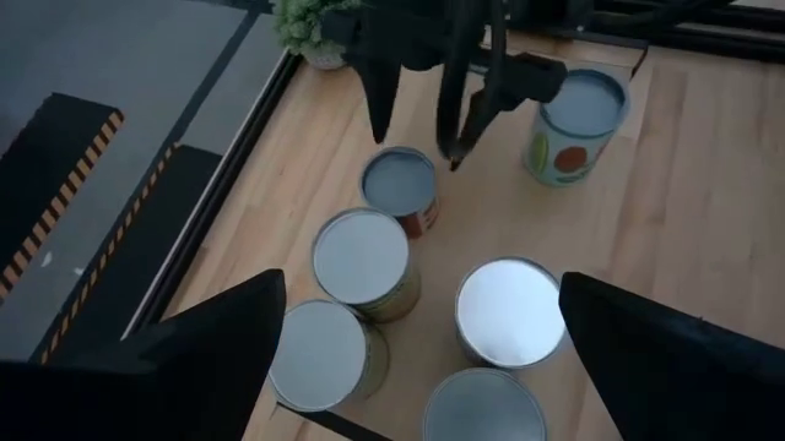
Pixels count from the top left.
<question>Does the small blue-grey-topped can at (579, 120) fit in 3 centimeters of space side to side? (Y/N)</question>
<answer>N.</answer>
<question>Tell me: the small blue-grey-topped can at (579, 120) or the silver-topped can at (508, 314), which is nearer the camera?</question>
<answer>The silver-topped can.</answer>
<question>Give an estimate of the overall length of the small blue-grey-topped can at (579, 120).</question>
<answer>9.9 centimeters.</answer>
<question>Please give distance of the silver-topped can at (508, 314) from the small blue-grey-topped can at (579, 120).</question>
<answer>16.2 centimeters.</answer>
